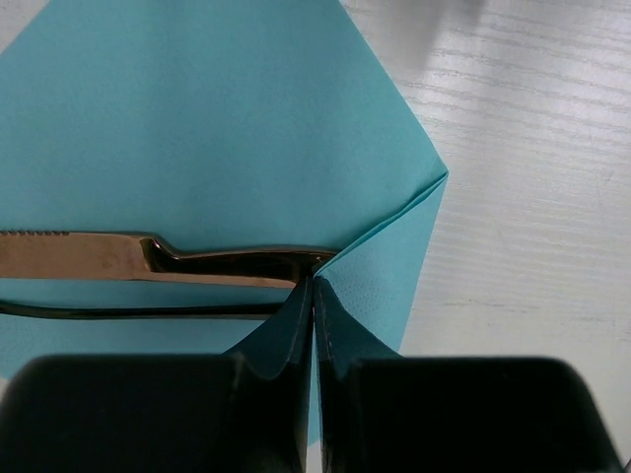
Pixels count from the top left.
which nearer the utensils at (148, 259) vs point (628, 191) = The utensils at (148, 259)
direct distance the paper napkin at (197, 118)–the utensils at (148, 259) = 5.4 centimetres
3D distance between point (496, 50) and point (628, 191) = 8.8 centimetres
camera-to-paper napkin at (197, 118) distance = 12.7 centimetres
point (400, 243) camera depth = 15.6 centimetres
